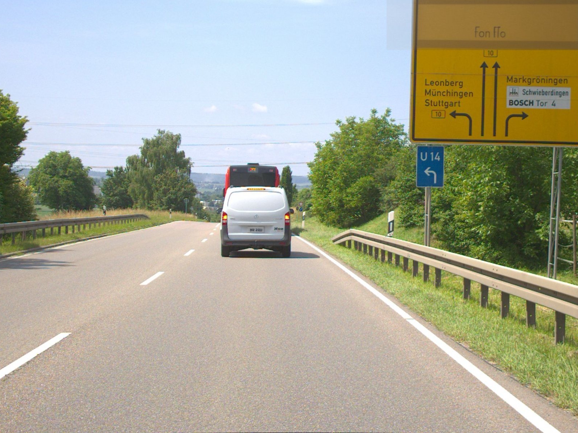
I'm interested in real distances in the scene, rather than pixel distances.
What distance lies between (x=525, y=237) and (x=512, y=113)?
10450 mm

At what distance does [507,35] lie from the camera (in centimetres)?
2665

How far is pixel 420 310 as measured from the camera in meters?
17.0

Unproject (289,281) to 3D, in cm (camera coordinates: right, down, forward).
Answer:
(2, 117, 2250)

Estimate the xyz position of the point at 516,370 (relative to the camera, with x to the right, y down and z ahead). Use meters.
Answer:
(2.00, 1.35, 10.92)

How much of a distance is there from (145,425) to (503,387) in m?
3.25

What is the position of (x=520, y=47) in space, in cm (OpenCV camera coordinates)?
(499, -363, 2670)

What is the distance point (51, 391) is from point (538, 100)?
18794 millimetres

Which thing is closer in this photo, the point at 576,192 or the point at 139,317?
the point at 139,317

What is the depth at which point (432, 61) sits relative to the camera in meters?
26.7

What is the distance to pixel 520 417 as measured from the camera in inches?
347

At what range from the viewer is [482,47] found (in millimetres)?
26673

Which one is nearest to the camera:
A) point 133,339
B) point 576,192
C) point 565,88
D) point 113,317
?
point 133,339

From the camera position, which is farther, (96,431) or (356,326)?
(356,326)

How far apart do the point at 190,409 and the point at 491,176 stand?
27.4 m

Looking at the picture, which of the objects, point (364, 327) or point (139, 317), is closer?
point (364, 327)

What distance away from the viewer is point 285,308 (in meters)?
17.0

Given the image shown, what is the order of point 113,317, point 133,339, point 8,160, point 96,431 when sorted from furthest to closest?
1. point 8,160
2. point 113,317
3. point 133,339
4. point 96,431

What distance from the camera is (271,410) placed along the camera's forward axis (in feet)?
29.2

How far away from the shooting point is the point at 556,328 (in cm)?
1390

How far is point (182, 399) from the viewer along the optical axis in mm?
9362

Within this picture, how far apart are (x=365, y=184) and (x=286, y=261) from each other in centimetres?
5058

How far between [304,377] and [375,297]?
28.3 ft
